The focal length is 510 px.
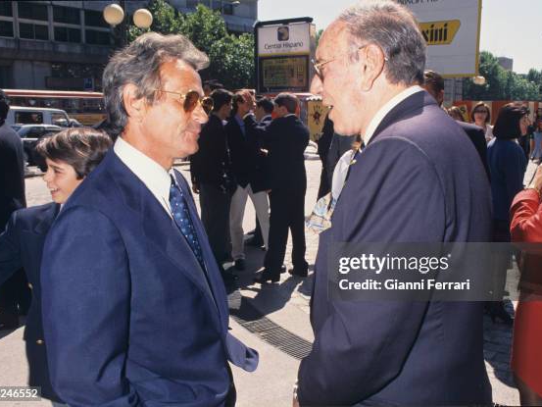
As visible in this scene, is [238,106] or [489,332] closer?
[489,332]

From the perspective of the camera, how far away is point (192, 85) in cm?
193

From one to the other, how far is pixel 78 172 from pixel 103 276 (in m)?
1.30

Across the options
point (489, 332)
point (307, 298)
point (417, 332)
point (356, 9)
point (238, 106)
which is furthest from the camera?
point (238, 106)

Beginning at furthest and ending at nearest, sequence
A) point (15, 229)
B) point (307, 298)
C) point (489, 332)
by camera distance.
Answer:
point (307, 298) → point (489, 332) → point (15, 229)

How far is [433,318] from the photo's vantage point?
1400 millimetres

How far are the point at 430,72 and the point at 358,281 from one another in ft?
13.4

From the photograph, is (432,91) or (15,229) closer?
(15,229)

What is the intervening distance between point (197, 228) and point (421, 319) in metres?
0.93

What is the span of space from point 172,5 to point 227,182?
54407 mm

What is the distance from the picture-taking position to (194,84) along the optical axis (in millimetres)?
1946

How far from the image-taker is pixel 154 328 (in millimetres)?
1532

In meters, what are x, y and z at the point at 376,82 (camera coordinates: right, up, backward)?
(0.32, 0.37, -1.56)

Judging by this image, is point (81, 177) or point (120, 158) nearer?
point (120, 158)

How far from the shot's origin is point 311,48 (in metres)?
23.2

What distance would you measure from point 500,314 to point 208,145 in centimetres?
369

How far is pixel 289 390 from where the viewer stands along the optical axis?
3.79 m

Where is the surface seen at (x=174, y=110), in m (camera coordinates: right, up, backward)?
(-0.35, 0.34, -1.85)

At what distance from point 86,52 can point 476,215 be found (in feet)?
158

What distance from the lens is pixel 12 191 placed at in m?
4.97

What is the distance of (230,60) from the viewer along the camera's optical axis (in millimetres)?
43486

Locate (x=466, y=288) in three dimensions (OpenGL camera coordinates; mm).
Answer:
(544, -238, -1431)

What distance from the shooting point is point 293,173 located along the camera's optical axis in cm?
633
